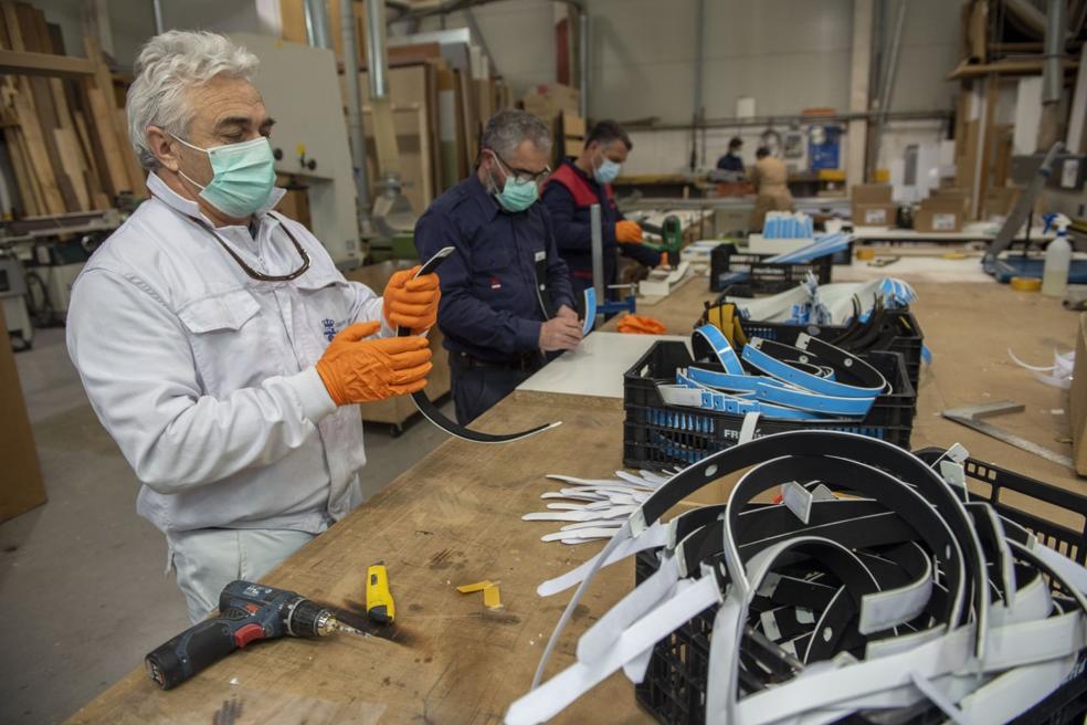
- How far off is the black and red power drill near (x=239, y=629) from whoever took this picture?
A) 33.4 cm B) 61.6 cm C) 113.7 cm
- C) 113.7 cm
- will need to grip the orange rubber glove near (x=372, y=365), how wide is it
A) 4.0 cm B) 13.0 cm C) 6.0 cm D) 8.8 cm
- B) 13.0 cm
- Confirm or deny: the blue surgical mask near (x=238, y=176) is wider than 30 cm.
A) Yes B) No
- B) No
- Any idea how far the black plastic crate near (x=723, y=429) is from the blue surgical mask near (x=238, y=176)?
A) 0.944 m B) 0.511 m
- A) 0.944 m
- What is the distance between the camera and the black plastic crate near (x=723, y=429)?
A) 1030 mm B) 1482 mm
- B) 1482 mm
